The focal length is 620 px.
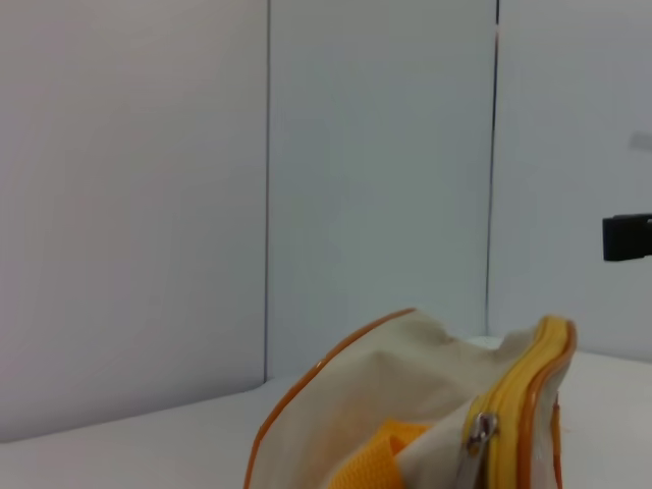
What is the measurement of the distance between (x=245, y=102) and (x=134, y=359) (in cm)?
26.5

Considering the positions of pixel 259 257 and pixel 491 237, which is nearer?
pixel 259 257

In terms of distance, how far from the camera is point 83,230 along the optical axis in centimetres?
52.6

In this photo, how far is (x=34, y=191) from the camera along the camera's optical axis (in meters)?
0.496

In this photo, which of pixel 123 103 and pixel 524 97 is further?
pixel 524 97

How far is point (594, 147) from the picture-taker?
2.450 feet

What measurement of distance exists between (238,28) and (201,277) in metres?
0.240

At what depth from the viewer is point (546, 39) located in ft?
2.547

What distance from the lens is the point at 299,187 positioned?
2.116 ft

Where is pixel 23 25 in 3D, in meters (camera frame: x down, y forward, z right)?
(-0.169, 0.477, -0.225)

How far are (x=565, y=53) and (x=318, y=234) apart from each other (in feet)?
1.265

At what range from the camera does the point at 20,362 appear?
0.499m

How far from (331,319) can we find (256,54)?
291mm

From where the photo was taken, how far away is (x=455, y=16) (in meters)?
0.770

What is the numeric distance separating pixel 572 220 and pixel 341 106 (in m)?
0.330

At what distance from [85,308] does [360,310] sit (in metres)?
0.306

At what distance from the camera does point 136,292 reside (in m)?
0.562

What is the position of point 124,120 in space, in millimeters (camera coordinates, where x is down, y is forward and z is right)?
(-109, 539, -168)

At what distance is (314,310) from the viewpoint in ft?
2.218

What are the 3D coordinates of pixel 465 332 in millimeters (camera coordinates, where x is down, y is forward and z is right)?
(117, 853, 200)

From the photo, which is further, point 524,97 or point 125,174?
point 524,97
